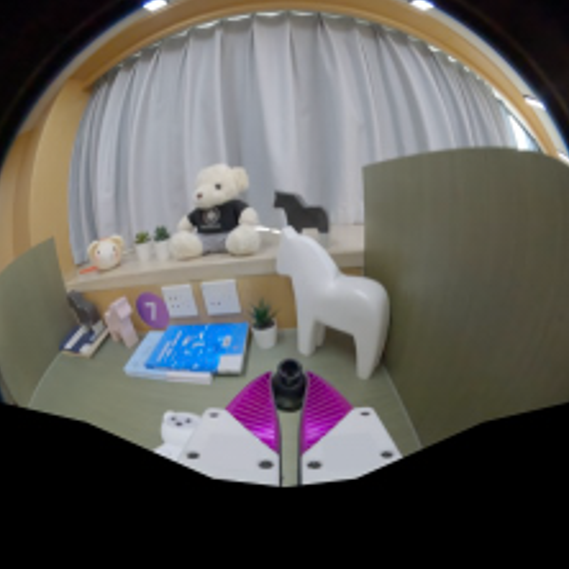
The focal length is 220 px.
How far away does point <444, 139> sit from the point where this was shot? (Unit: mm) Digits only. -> 692
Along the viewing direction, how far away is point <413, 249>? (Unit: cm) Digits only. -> 27.6
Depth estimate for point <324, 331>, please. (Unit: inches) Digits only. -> 21.0
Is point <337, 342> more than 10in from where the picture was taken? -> Yes
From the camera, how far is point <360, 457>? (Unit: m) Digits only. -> 0.062
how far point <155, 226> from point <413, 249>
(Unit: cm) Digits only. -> 105.5
